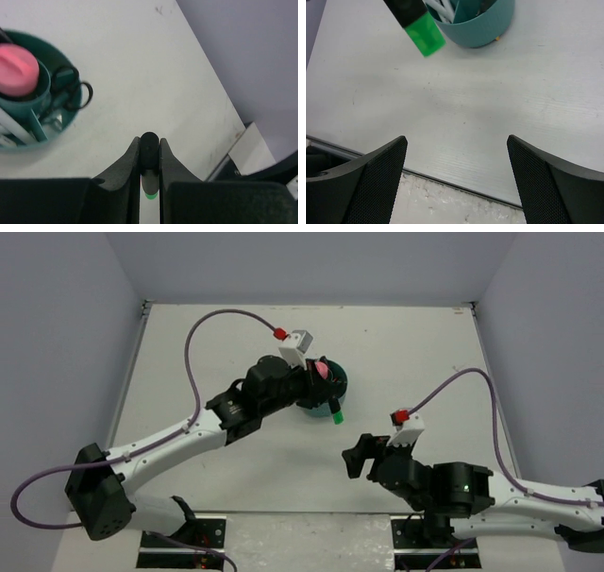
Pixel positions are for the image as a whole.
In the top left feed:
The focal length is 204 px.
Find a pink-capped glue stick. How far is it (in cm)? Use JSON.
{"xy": [13, 69], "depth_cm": 18.5}
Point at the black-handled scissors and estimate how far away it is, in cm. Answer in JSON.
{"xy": [78, 89], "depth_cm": 27.8}
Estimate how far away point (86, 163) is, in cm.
35.0
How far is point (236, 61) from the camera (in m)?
0.631
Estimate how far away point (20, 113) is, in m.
0.237
